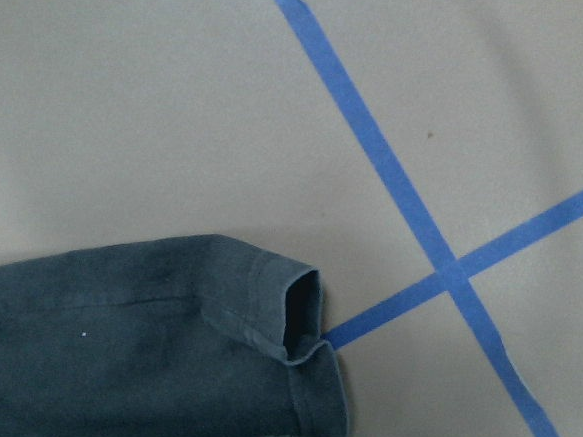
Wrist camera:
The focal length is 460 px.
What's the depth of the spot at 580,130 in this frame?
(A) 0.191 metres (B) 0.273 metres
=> (A)
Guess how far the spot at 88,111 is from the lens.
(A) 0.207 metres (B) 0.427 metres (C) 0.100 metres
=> (A)
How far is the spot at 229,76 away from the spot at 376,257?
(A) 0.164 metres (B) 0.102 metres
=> (B)
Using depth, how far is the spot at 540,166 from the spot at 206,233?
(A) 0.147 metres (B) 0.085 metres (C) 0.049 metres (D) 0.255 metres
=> (A)
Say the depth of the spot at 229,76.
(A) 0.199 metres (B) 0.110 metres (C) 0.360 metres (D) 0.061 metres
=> (A)
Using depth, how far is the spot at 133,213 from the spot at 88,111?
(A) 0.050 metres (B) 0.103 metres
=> (A)
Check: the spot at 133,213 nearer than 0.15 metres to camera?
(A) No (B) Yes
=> (A)
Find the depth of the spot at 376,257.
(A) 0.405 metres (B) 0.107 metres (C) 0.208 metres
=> (C)
